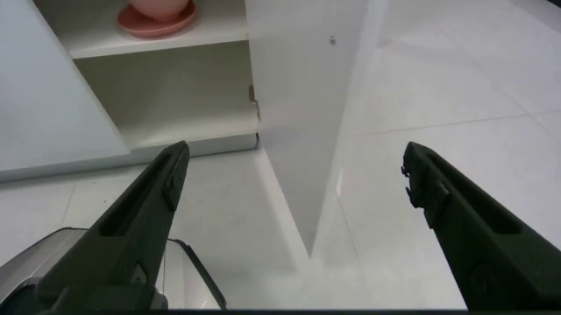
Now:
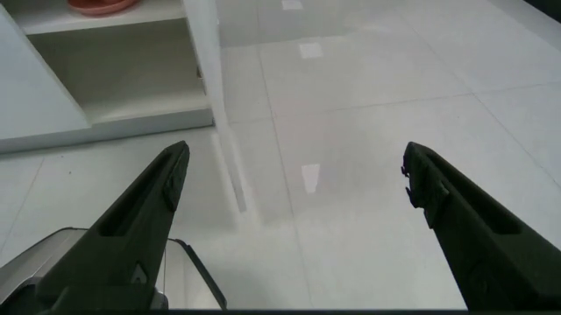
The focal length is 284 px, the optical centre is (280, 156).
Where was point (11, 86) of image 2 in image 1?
[51, 113]
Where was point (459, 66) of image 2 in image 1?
[509, 83]
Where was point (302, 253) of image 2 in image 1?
[370, 297]
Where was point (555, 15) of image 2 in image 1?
out of view
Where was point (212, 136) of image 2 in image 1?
[255, 159]
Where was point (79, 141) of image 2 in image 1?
[112, 164]
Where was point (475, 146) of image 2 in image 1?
[539, 174]
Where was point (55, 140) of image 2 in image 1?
[87, 164]
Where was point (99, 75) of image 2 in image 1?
[133, 93]
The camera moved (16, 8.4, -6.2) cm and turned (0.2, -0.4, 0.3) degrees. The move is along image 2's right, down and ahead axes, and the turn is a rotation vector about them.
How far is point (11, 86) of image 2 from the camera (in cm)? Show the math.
In image 1: (51, 113)
Lens distortion: too large to triangulate
Depth by eye ≈ 69.8 cm
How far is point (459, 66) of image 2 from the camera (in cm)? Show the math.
In image 1: (509, 83)
Lens distortion: small
Corrected for the turn = (509, 83) rotated by (-0.2, 0.4, -0.3) degrees = (512, 82)
Shift in x = 512 − 459 = 53 px
Pixels from centre = 512 − 280 = 232 px
Depth = (focal length × move right − pixels from centre × move ahead) ÷ shift = (284 × 16 − 232 × (-6.2)) ÷ 53 = (4544 − (-1438.4)) ÷ 53 = 5982.4 ÷ 53 = 112.9 cm
